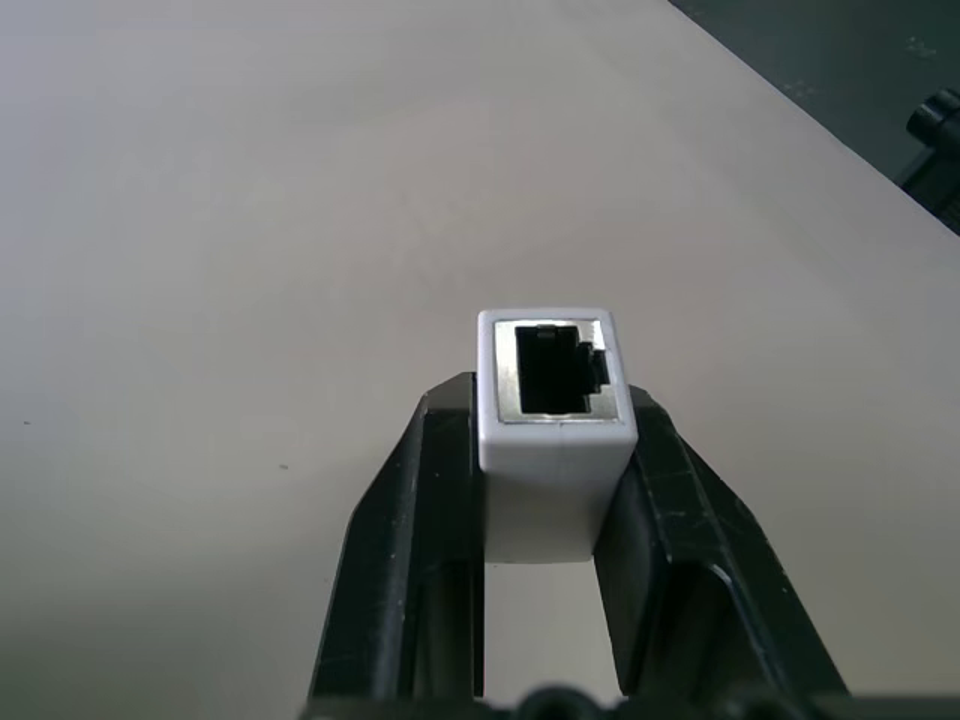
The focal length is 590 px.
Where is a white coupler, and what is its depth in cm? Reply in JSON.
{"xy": [554, 437], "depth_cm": 6.8}
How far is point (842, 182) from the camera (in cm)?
17.4
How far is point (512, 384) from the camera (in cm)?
7.2
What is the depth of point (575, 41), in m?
0.22
